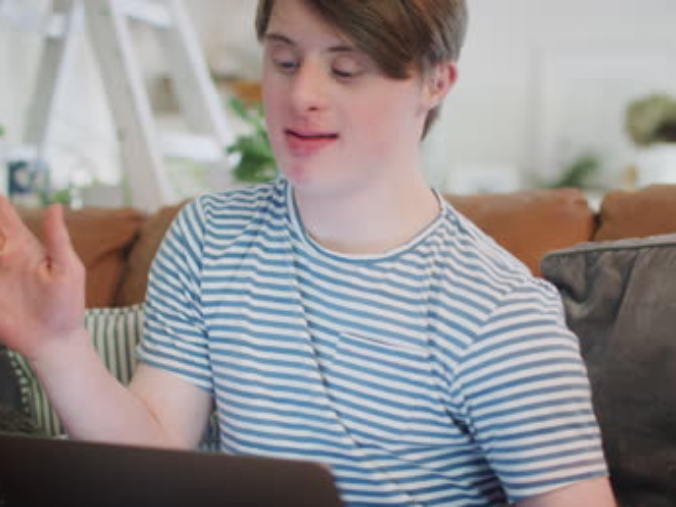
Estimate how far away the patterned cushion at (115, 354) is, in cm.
127.6
